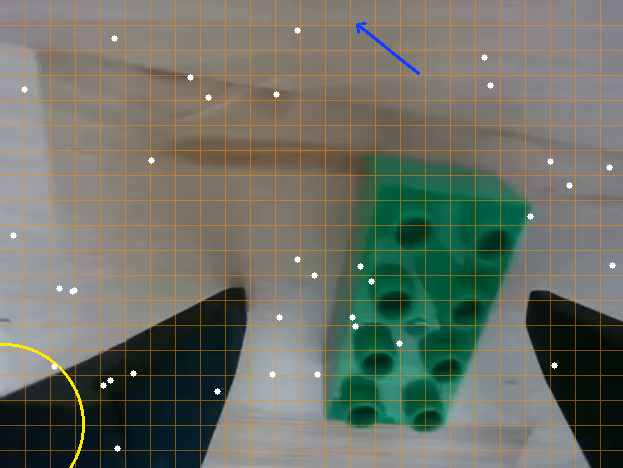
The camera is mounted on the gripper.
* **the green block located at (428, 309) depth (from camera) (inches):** 3
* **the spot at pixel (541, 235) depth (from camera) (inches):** 4
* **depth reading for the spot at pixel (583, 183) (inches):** 4
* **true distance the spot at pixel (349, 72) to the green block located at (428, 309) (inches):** 2
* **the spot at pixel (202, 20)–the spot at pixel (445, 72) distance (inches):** 2
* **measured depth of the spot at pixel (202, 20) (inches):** 3
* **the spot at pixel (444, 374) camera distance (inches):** 4
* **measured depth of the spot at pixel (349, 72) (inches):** 3
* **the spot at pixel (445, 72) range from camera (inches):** 3
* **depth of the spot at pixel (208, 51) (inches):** 3
